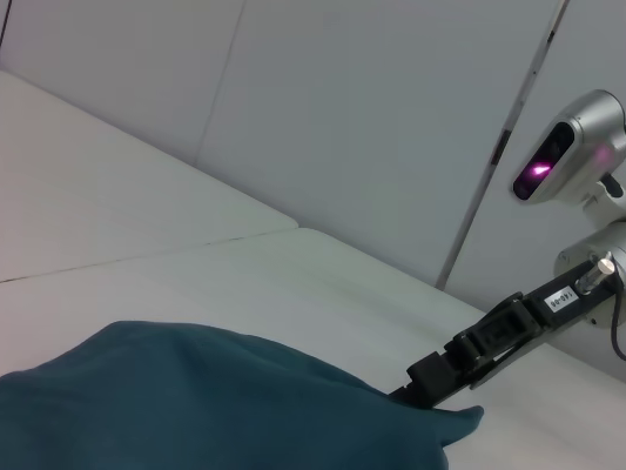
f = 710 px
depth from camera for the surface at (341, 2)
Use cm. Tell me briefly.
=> Roughly 85.7 centimetres.
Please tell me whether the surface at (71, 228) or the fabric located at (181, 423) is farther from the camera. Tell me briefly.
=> The surface at (71, 228) is further.
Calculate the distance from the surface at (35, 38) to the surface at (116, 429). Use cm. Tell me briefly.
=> Around 85.8 centimetres, point to point.
